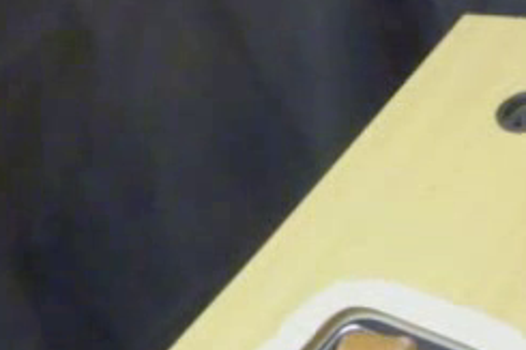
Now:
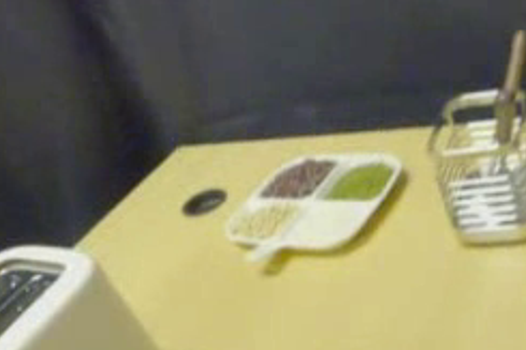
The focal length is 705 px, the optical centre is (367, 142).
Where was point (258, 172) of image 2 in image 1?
out of view
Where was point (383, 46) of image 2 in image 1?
out of view
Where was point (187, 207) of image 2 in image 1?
[501, 115]
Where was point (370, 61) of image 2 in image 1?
out of view
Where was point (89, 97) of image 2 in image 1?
out of view
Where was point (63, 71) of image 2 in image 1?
out of view
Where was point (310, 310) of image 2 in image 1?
out of view
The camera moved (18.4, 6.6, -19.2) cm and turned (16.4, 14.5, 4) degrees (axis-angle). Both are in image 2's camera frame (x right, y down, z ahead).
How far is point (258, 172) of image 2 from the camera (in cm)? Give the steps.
Match in image 1: out of view, so can't triangulate
Estimated depth ≈ 81.9 cm
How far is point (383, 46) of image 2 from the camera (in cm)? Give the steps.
Match in image 1: out of view, so can't triangulate
Estimated depth ≈ 93.1 cm
